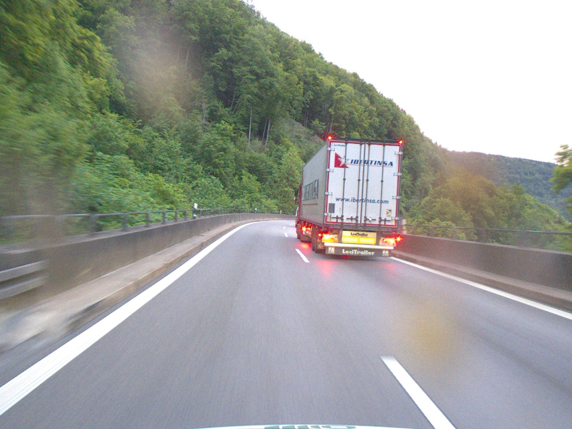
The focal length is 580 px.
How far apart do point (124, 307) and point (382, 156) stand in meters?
11.8

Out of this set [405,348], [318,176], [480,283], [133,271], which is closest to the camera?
[405,348]

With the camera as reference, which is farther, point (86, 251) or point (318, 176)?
point (318, 176)

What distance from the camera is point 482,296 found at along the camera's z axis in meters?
11.5

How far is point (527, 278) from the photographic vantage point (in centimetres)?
1309

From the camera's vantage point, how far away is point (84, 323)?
24.3 ft

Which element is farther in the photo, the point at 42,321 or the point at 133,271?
the point at 133,271

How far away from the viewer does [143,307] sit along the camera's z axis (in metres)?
8.97

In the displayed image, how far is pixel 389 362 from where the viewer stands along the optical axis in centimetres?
605

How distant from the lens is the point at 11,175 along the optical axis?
48.2 feet

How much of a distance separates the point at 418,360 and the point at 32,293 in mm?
4883

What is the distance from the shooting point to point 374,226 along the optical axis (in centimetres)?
1873

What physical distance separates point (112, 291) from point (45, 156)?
9.44m

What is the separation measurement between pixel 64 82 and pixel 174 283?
22.9 m

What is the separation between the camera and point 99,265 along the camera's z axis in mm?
10448

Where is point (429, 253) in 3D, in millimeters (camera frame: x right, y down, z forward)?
(5145, 1317, 20730)

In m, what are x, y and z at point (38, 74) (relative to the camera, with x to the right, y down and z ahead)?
(-15.25, -8.23, 35.46)

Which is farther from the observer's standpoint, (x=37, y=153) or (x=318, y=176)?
(x=318, y=176)

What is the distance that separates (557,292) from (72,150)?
1334 cm

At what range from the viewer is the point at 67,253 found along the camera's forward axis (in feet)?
28.4

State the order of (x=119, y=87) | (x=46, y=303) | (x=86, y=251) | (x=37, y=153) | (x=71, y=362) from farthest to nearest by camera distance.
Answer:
(x=119, y=87) > (x=37, y=153) > (x=86, y=251) > (x=46, y=303) > (x=71, y=362)

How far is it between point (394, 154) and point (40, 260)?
13.2 m

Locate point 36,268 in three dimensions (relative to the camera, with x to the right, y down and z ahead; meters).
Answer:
(-3.16, 0.65, 7.31)
